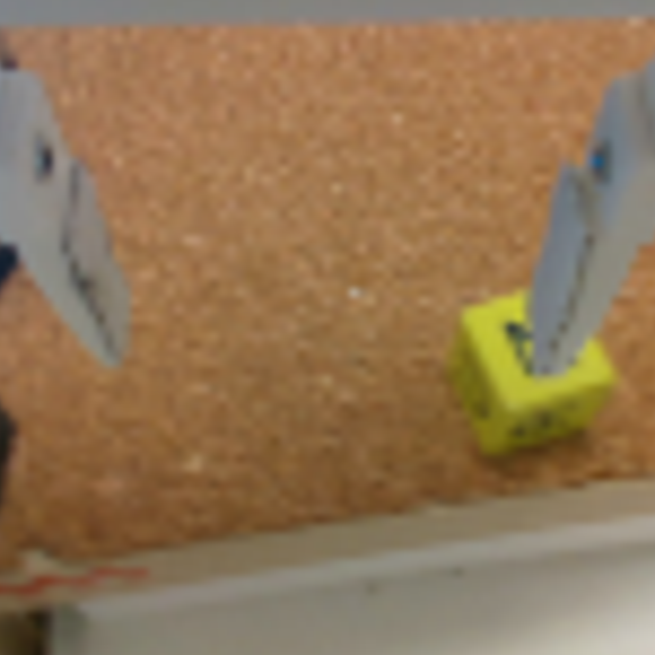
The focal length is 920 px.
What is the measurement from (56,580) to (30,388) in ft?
0.19

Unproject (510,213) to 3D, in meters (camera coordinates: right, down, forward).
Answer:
(0.065, -0.041, 0.326)

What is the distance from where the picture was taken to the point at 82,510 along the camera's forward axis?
0.892ft

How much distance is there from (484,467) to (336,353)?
2.34 inches

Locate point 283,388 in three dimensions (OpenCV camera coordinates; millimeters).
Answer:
(-14, 19, 292)

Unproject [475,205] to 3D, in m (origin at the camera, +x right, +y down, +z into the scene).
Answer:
(0.053, -0.044, 0.328)

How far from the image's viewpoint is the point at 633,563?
37.4 cm

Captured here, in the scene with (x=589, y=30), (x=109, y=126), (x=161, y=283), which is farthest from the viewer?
(x=589, y=30)

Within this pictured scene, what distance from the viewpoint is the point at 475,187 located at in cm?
33.2

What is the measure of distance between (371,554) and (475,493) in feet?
0.13

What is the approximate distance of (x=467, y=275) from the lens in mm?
313

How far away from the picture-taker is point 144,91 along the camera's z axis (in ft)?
1.16

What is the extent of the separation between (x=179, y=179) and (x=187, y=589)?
0.488 feet

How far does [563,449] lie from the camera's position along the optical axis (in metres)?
0.28

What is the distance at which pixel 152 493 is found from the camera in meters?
0.28

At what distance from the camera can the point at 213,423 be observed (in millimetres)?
286

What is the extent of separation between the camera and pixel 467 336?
270 mm

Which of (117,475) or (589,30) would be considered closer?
(117,475)

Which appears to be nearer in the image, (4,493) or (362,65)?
(4,493)

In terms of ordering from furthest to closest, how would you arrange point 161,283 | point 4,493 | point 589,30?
1. point 589,30
2. point 161,283
3. point 4,493

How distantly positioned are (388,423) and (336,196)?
3.54 inches

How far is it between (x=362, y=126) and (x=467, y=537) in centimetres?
15.6

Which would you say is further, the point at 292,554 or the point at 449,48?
the point at 449,48
